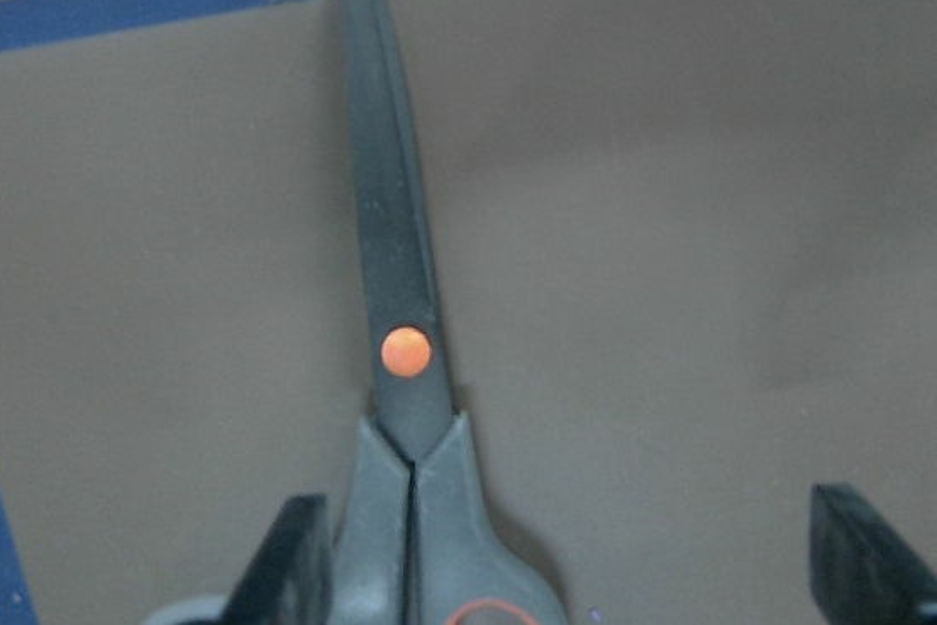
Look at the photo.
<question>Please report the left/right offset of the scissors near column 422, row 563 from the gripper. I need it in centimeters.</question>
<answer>3.0 to the left</answer>
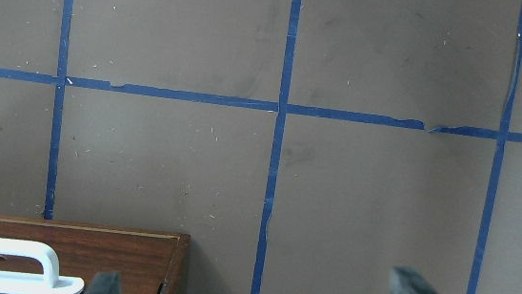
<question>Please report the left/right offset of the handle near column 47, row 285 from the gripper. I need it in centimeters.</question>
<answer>15.8 to the left</answer>
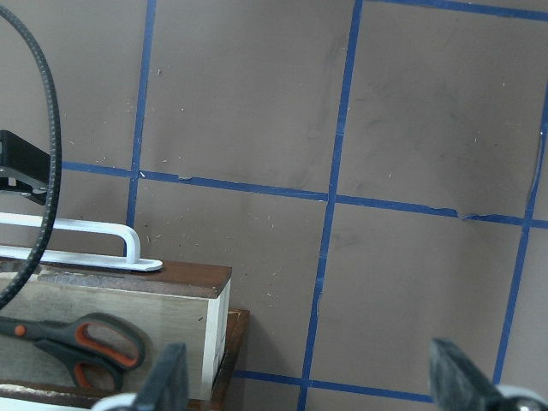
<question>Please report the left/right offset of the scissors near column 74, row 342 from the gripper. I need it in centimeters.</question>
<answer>17.4 to the left</answer>
